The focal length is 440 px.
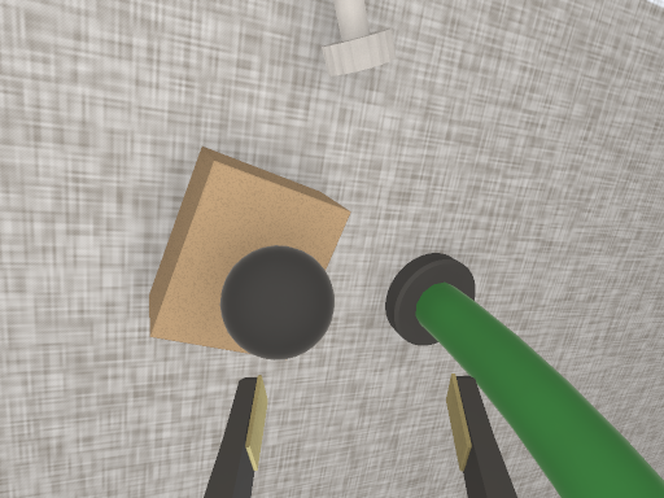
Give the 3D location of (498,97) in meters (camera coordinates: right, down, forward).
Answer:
(0.145, -0.131, 0.383)

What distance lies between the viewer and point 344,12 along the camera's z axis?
282 mm

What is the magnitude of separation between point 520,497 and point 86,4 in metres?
0.741

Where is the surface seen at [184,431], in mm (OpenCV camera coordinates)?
(-127, 157, 380)

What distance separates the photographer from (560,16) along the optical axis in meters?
0.378

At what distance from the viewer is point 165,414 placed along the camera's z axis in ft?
1.205

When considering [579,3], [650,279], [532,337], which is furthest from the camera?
[650,279]

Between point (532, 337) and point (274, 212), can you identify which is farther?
point (532, 337)

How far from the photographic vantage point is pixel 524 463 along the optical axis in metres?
0.599

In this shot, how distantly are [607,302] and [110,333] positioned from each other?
54.9 centimetres

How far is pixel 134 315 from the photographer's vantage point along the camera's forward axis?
0.329 m

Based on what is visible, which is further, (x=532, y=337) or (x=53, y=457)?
(x=532, y=337)

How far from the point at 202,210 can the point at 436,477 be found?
456 mm

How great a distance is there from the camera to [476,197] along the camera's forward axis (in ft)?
1.350

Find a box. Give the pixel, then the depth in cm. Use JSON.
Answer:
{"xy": [227, 232], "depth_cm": 27.0}

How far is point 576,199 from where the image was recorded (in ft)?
1.514

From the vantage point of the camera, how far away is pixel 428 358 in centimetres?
46.1

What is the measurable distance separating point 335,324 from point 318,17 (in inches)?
9.79

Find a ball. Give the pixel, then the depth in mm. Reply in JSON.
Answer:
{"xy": [276, 302], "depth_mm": 228}
